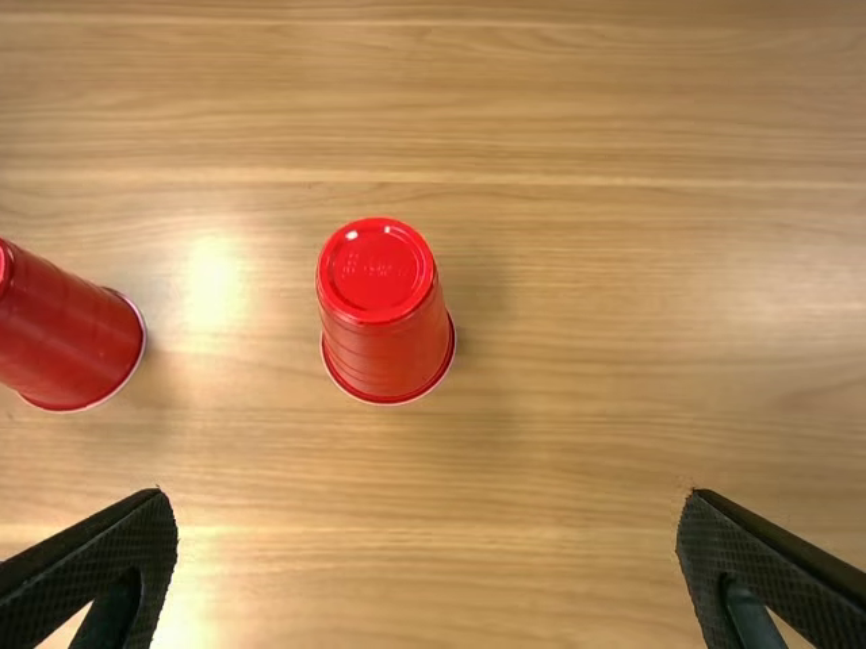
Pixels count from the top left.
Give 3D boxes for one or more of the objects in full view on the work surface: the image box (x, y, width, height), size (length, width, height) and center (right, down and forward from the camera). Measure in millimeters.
- red plastic cup: [317, 218, 139, 186], [76, 76, 114], [-27, 3, 323] mm

